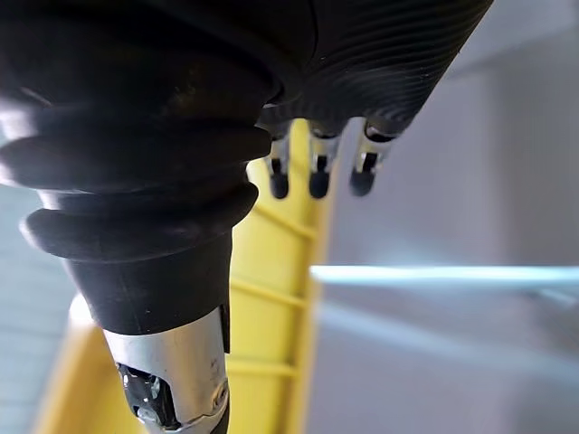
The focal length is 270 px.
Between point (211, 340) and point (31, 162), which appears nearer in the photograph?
point (31, 162)

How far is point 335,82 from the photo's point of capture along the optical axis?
2.86 inches

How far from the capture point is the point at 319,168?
16.5cm

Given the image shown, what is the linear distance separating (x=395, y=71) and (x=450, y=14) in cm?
1.5

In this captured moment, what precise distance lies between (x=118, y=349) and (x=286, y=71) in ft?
0.281

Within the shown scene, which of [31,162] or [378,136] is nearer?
[31,162]

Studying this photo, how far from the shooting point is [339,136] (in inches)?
5.43

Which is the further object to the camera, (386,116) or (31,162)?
(386,116)

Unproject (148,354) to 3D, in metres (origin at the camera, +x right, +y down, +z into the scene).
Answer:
(-0.038, 0.036, 0.077)

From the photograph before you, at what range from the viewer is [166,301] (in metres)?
0.070

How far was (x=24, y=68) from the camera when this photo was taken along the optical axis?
3.6cm

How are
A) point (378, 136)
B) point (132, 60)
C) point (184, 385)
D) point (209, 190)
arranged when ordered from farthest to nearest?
point (378, 136) → point (184, 385) → point (209, 190) → point (132, 60)

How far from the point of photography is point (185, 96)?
4.5 centimetres

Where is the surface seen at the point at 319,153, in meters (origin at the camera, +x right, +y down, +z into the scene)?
(0.021, -0.041, 0.152)

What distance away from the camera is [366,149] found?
13.4 cm

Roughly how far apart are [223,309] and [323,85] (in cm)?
7.2

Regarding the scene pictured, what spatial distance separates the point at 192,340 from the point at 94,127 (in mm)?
61

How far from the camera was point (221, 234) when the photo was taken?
6.8 cm

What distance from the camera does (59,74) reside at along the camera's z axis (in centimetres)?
3.7

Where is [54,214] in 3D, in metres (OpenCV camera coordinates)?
(-0.047, -0.003, 0.056)

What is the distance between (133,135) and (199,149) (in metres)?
0.011

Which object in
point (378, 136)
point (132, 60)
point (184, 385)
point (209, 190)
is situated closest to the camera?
point (132, 60)
